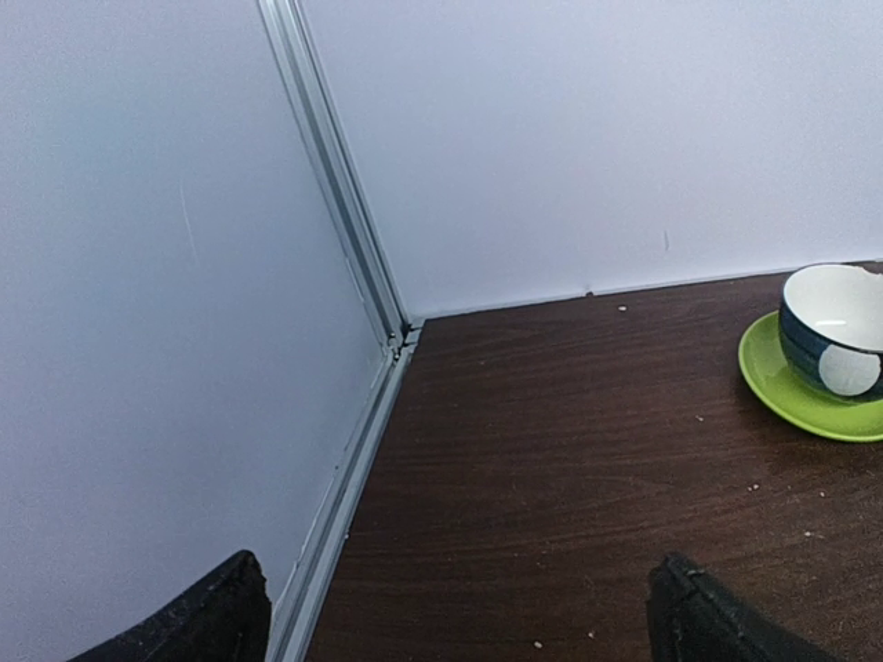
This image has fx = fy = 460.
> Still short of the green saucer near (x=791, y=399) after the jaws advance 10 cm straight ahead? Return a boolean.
True
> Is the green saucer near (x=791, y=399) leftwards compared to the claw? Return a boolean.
False
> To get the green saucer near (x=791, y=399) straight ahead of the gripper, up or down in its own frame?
Down
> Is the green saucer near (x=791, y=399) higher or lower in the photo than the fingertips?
Higher
